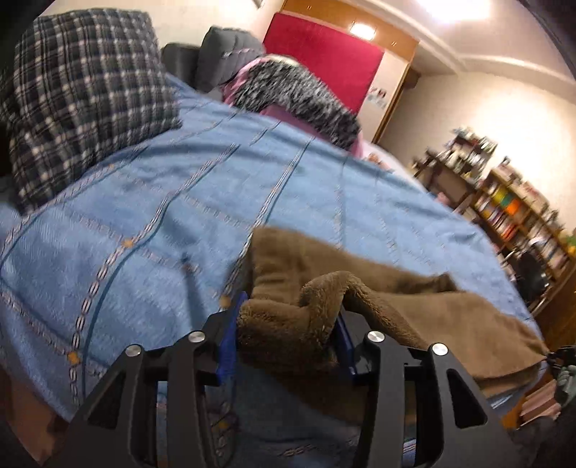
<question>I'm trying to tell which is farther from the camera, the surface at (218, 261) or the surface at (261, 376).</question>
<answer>the surface at (218, 261)</answer>
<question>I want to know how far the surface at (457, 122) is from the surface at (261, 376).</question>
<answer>about 4.42 m</answer>
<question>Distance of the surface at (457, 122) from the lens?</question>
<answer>about 2.60 m</answer>
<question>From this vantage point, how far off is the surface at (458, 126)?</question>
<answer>about 2.55 m</answer>
